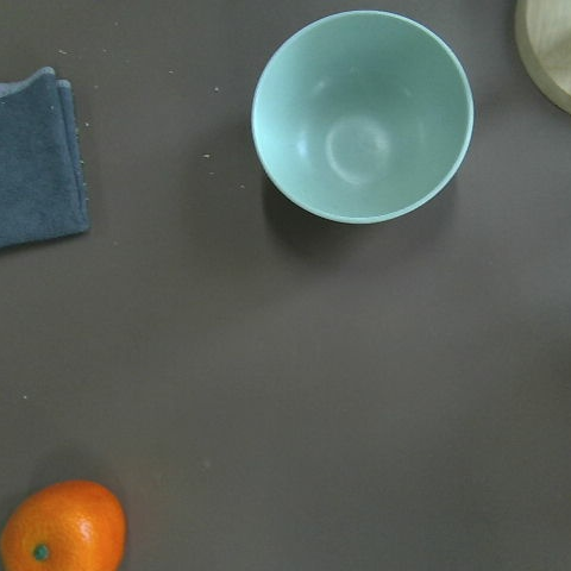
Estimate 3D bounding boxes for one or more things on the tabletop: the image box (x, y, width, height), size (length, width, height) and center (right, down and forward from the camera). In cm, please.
1. light green bowl: [252, 11, 221, 213], [13.1, 12.9, 5.5], [5.1, -10.3, 36.2] cm

